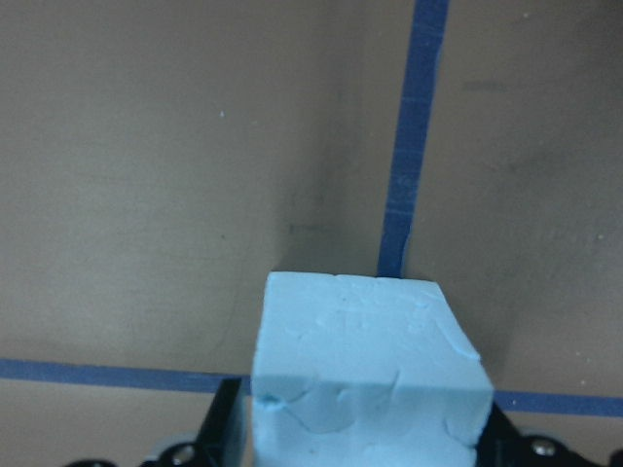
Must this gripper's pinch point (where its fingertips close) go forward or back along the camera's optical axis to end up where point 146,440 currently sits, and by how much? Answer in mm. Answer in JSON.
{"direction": "forward", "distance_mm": 34}

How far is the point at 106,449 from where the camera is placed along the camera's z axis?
7.71 inches

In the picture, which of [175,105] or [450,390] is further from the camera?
[175,105]

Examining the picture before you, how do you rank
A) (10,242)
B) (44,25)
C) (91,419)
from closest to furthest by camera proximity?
(44,25) < (10,242) < (91,419)

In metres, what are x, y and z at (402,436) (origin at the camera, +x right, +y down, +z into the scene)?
(0.023, 0.053, 0.118)

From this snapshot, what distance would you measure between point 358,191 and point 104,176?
8.6 centimetres

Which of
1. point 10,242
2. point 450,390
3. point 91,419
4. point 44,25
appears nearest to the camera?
point 450,390

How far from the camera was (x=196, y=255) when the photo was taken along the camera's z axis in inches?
6.43

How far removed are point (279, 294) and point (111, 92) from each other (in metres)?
0.08

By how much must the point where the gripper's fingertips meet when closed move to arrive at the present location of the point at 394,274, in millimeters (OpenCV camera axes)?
(18, -43, 6)

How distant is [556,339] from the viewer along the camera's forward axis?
0.17 m

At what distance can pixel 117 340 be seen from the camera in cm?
17.6

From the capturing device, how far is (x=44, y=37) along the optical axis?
0.14m

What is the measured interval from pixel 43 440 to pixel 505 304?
0.20 metres

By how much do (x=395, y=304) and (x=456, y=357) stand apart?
30mm

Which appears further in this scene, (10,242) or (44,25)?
(10,242)

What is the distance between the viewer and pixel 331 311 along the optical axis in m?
0.14

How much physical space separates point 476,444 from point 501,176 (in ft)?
0.28

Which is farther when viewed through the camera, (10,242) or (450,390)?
(10,242)

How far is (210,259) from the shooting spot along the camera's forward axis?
0.537 ft

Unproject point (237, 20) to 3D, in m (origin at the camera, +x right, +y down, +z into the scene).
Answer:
(-0.023, -0.064, 0.136)

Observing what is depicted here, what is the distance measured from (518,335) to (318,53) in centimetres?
12.7

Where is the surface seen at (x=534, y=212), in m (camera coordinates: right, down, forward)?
(0.077, -0.007, 0.157)

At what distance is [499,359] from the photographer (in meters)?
0.18

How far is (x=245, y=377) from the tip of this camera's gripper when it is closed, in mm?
45

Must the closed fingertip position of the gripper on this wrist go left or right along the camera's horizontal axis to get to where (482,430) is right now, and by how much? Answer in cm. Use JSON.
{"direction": "right", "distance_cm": 3.2}

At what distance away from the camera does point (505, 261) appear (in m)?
0.16
